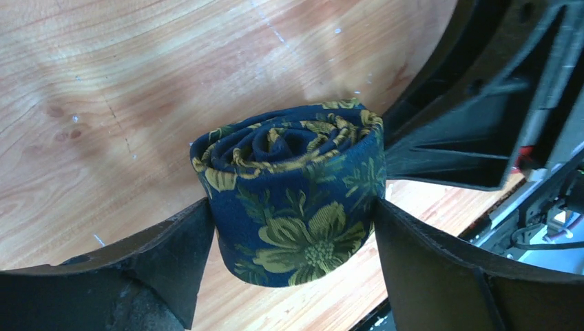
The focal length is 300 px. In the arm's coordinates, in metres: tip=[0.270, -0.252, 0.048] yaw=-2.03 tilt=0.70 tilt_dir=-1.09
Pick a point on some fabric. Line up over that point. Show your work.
Fabric: pixel (288, 165)
Going straight down, the gripper lands at: (294, 203)
Gap right in the picture: about -0.015 m
Gap up in the picture: about 0.030 m
Picture right, in the arm's axes = (cos(yaw), sin(yaw)) = (cos(-2.03), sin(-2.03)) = (-0.443, -0.896)
Picture up, in the arm's axes = (-sin(yaw), cos(yaw)) = (0.896, -0.443)
Move = gap right * picture right + gap up * picture up = -0.015 * (-0.443, -0.896) + 0.030 * (0.896, -0.443) = (0.034, 0.000) m
Goal = tip + move = (0.270, -0.252) + (0.034, 0.000) = (0.304, -0.252) m
Length of the move = sqrt(0.034^2 + 0.000^2) = 0.034 m
Lined up already (within 0.02 m)? 0.034 >= 0.02, so no
